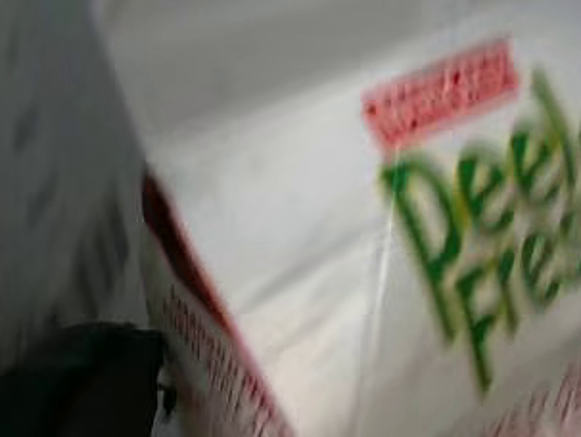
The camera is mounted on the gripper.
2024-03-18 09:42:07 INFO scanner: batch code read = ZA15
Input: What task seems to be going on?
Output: Handling a printed package
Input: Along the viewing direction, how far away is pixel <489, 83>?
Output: 8.1 centimetres
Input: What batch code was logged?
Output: ZA15
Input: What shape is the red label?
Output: The red label is roughly rectangular.
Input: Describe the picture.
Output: A blurry close-up shows a white package with large green lettering and a red label, with a dark object at the lower left.
